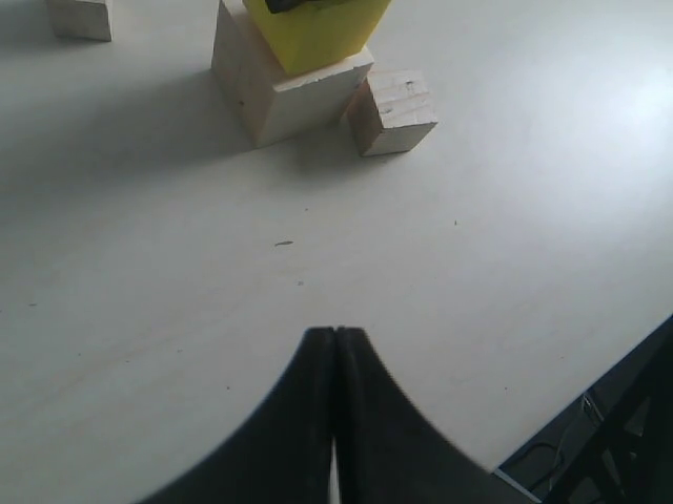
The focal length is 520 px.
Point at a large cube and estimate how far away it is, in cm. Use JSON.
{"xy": [279, 105], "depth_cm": 34.9}
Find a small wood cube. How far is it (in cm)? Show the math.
Pixel: (391, 110)
Edge pixels: (350, 122), (431, 99)
Apparent size = sqrt((431 - 350)^2 + (122 - 99)^2) = 84 px
Actual size: about 6.7 cm
Distance from the camera = focal length * actual size / apparent size = 520 * 6.7 / 84 = 41.5 cm
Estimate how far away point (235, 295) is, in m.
0.358
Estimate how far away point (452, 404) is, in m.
0.379
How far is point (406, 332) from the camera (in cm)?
38.7
